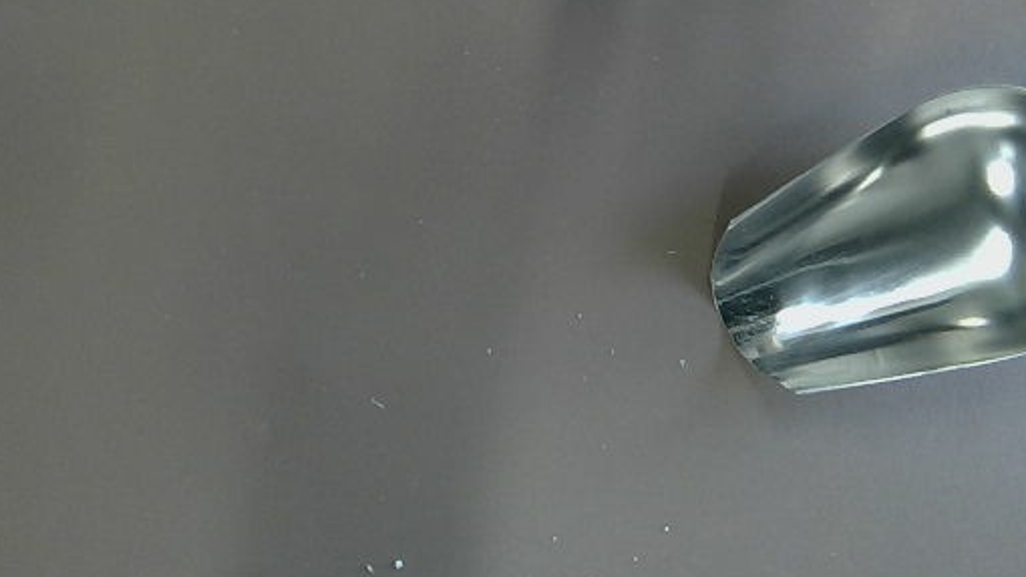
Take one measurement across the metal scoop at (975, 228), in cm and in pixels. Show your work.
Physical size: about 9.9 cm
Edges: (951, 94), (999, 361)
Apparent size = sqrt((999 - 951)^2 + (361 - 94)^2) = 271 px
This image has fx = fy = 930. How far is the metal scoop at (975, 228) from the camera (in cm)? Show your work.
Distance from the camera = focal length * physical size / apparent size = 930 * 9.9 / 271 = 34.0 cm
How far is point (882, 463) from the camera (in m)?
0.36
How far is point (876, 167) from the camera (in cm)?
34.4
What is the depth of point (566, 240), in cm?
36.3
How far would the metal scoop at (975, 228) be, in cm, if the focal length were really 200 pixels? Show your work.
Distance from the camera = focal length * physical size / apparent size = 200 * 9.9 / 271 = 7.3 cm
